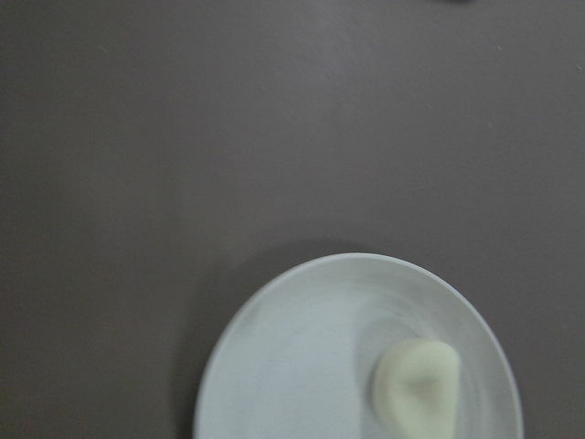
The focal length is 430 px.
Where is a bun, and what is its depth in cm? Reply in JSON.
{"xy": [420, 389], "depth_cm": 26.0}
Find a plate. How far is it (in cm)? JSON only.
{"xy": [274, 310], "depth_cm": 25.4}
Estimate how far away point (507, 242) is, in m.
0.309
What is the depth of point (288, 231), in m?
0.279
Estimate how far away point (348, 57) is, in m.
0.304
